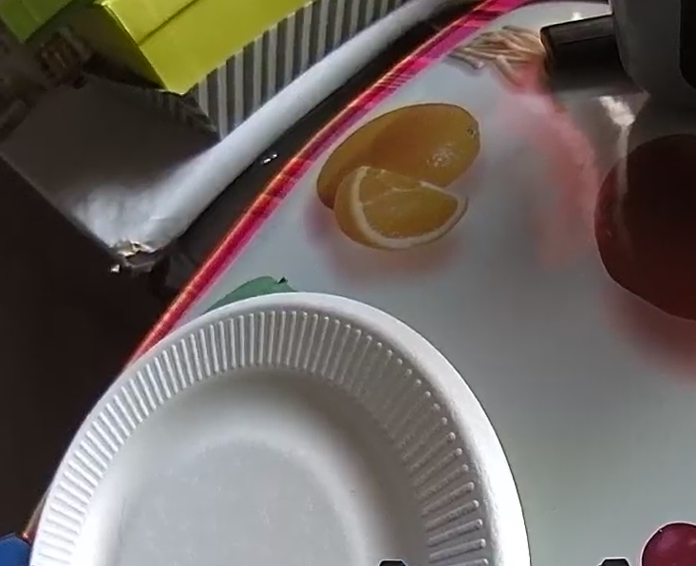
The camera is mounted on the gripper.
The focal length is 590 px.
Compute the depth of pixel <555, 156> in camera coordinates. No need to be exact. 19 cm
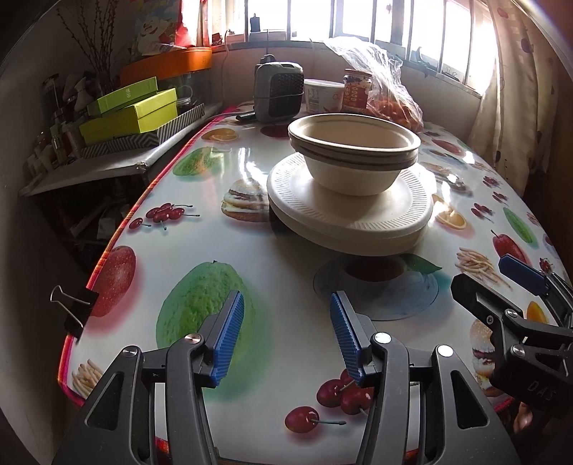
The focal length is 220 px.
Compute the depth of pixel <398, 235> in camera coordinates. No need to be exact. 16 cm
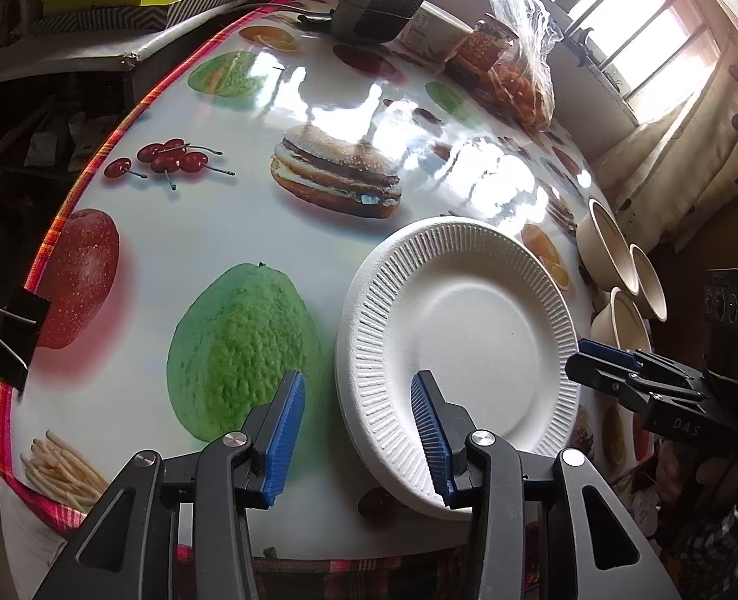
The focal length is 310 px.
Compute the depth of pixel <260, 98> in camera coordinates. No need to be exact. 20 cm
